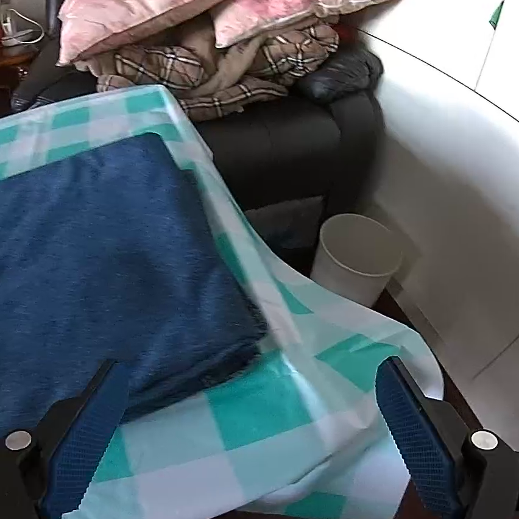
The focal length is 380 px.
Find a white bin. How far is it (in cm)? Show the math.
Location: (358, 257)
Opposite edges: (319, 242), (394, 272)
Span in pixels = √((394 − 319)² + (272 − 242)²) = 81 px
True span ≈ 21.3 cm
Distance = focal length × true span ÷ span in pixels = 380 × 21.3 ÷ 81 = 99.9 cm
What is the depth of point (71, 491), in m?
0.07
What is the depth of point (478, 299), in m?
0.78
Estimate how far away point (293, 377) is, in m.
0.24
